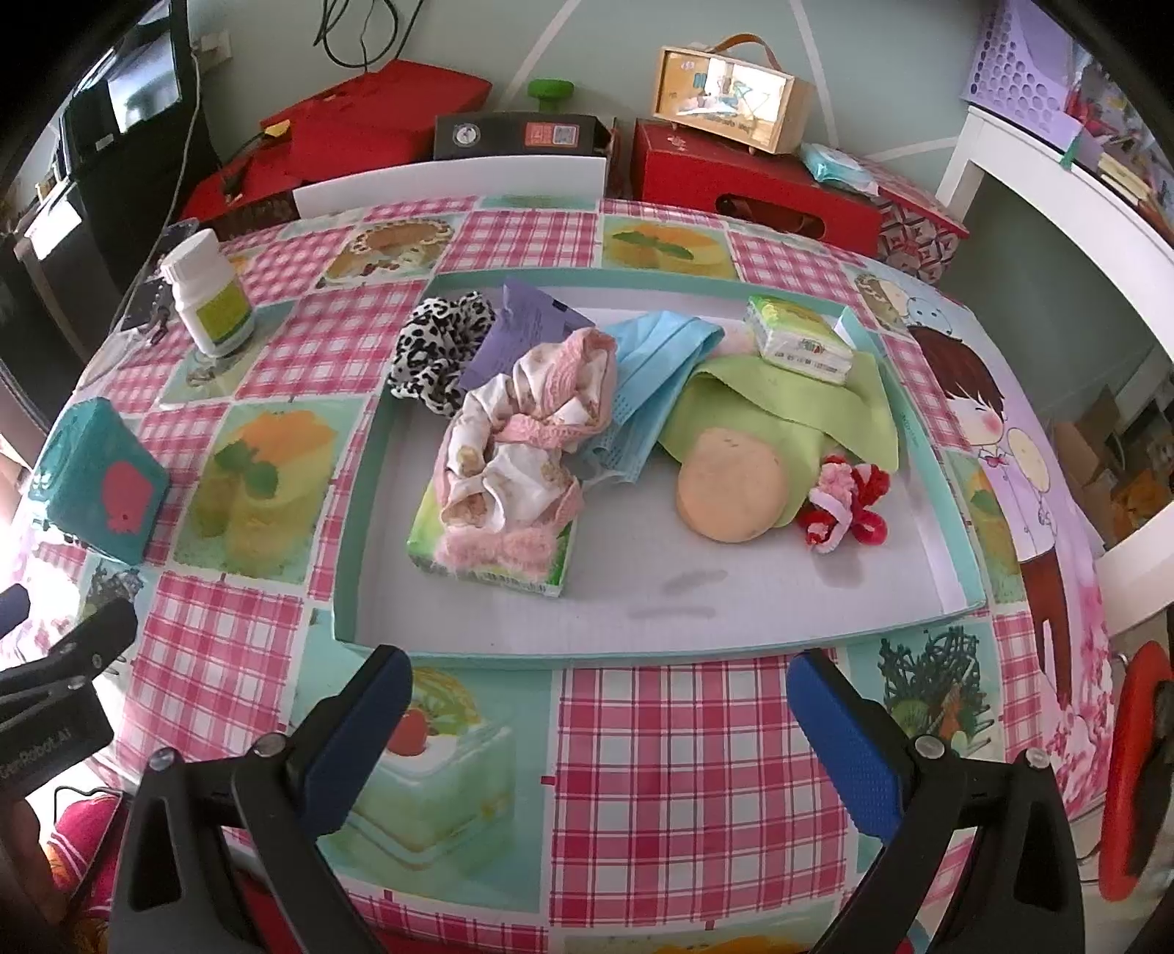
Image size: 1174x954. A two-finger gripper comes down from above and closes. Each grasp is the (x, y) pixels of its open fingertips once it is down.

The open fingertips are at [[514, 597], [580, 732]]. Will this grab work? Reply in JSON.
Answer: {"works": false, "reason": "blocked"}

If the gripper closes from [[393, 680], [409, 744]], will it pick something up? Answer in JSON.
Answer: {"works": false, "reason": "misses"}

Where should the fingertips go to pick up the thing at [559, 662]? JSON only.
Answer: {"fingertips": [[547, 633], [547, 696]]}

